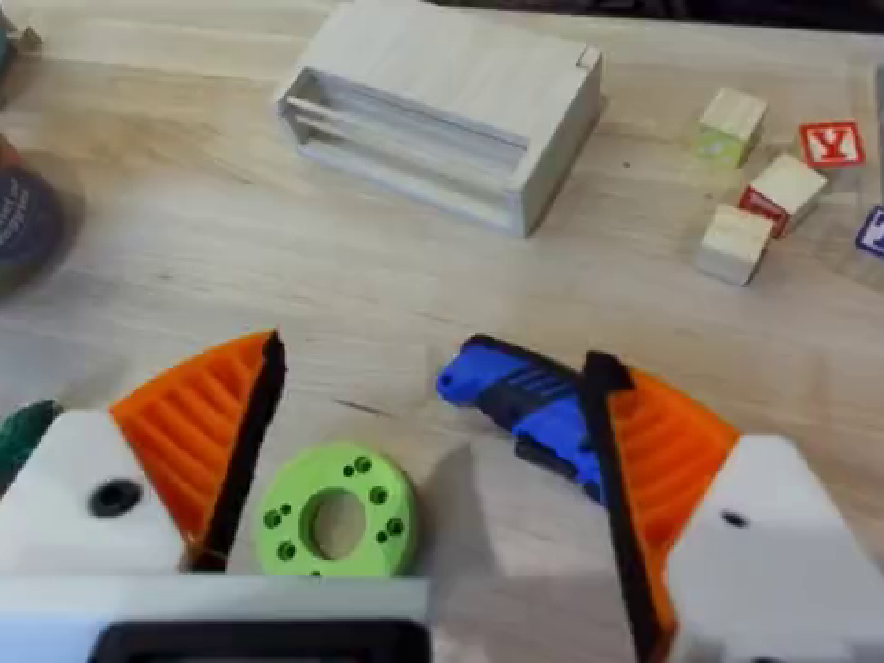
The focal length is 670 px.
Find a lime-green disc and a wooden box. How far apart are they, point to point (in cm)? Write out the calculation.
Lime-green disc: pixel (337, 468), depth ~ 37.1 cm
Wooden box: pixel (435, 100), depth ~ 41.2 cm
Offset across the image ~ 22.3 cm
Depth offset = 41.2 - 37.1 = 4.1 cm
Total distance = sqrt(offset across the image**2 + depth offset**2) = sqrt(22.3**2 + 4.1**2) = 22.7 cm
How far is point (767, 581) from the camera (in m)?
0.128
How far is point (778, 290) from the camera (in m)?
0.381
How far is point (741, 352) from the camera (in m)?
0.372
